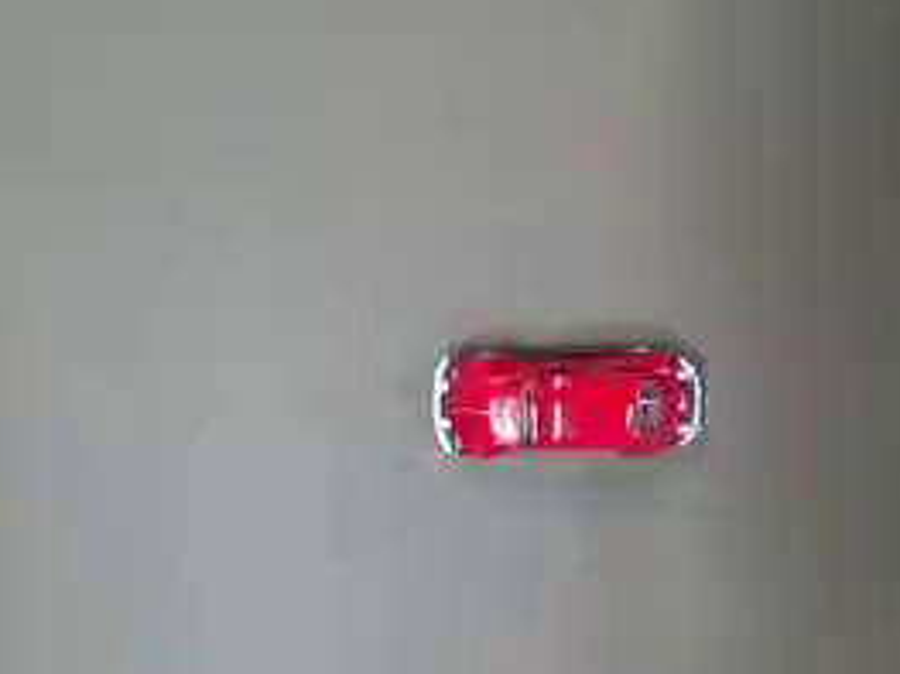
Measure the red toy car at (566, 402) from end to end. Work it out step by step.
Real size ~ 11.7 cm
Endpoints: (436, 402), (703, 402)
Size in pixels = 703 - 436 = 267 px
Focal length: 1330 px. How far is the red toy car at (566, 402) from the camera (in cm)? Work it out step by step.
Depth = focal length * real size / size in pixels = 1330 * 11.7 / 267 = 58.3 cm
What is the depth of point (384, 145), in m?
0.589
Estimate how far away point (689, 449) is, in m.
0.607
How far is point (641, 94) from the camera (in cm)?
58.2
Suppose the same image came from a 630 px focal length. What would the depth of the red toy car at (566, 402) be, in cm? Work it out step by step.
Depth = focal length * real size / size in pixels = 630 * 11.7 / 267 = 27.6 cm
